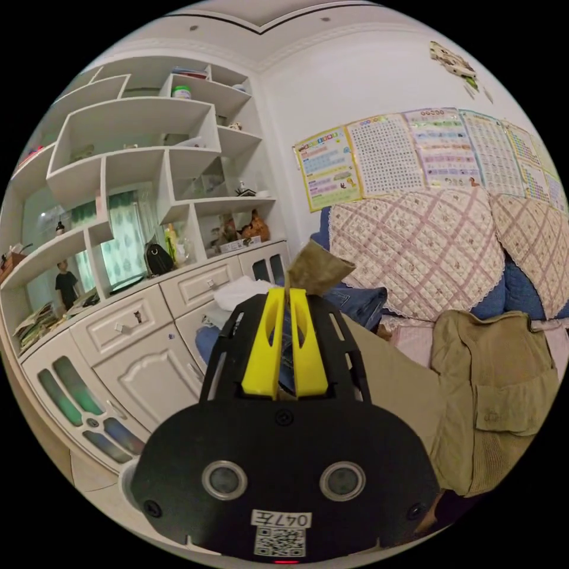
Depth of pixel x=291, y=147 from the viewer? 2197 mm.
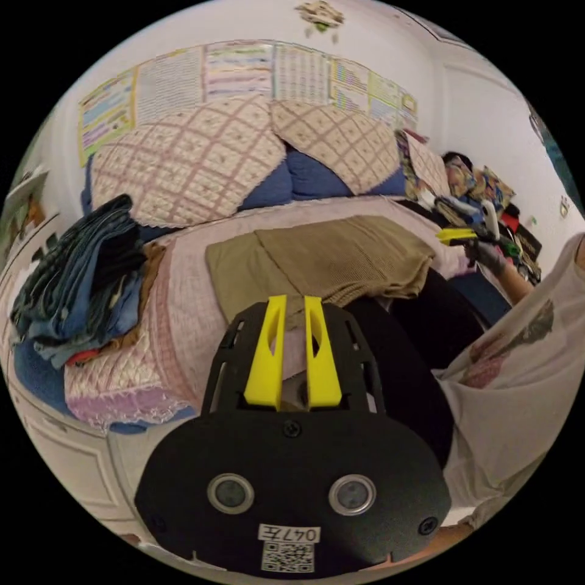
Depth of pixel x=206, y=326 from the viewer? 621 mm.
